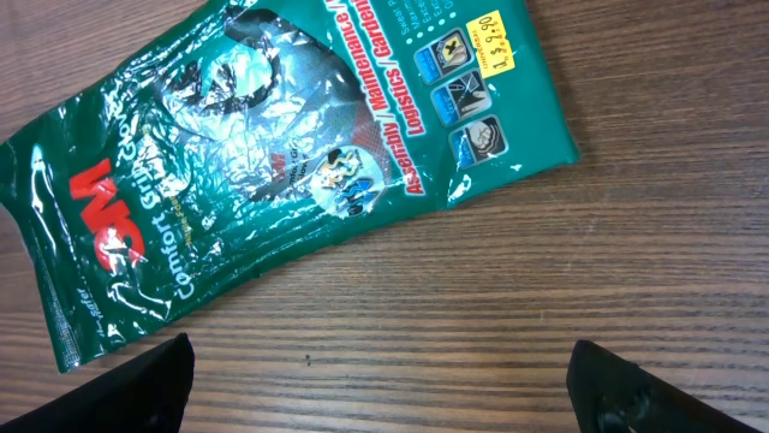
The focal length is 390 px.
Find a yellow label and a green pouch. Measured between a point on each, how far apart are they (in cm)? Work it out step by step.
Yellow label: at (487, 30), depth: about 13.8 cm
Green pouch: at (308, 120), depth: about 16.5 cm
Offset across the image: about 7.3 cm
Depth offset = 16.5 - 13.8 = 2.7 cm
Distance = sqrt(offset across the image^2 + depth offset^2) = sqrt(7.3^2 + 2.7^2) = 7.8 cm
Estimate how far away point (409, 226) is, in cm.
16.9
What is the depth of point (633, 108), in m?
0.142
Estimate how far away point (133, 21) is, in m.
0.211
